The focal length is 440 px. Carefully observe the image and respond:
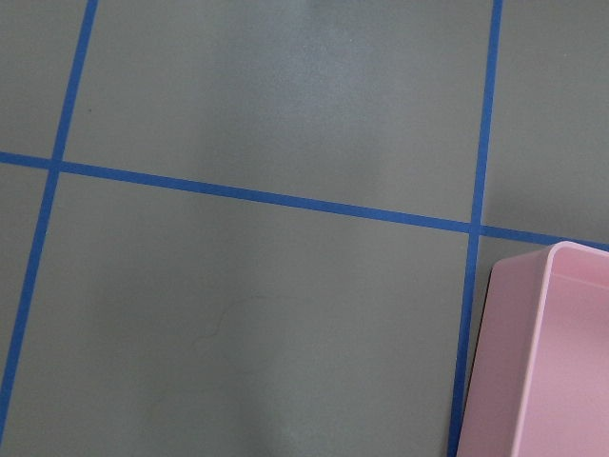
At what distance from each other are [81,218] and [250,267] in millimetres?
162

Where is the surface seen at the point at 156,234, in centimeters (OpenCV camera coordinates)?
(-13.9, 0.7, 40.9)

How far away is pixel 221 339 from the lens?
0.40 metres

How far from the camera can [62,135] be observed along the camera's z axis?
16.25 inches

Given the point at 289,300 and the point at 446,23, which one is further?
the point at 446,23

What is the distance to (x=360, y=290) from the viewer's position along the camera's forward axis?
41.5cm

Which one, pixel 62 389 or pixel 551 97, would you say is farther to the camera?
pixel 551 97

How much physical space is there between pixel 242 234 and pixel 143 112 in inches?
5.92

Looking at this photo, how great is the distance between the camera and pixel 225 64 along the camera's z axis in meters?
0.43

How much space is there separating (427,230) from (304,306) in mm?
139

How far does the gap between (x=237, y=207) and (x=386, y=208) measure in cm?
14.3

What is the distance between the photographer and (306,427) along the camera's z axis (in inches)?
15.73

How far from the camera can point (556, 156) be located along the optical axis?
0.44m

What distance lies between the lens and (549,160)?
1.447ft

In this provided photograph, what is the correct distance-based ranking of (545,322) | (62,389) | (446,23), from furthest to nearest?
1. (446,23)
2. (545,322)
3. (62,389)

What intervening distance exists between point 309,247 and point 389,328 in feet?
0.35

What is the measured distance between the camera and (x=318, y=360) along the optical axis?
407 mm

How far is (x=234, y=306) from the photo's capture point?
40.7 centimetres

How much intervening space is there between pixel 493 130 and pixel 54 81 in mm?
429

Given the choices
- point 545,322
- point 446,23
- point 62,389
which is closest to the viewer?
point 62,389

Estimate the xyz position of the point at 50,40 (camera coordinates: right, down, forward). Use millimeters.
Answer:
(-245, -180, 421)

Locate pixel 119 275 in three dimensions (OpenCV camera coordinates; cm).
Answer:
(-17.1, 4.4, 40.3)

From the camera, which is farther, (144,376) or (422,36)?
(422,36)
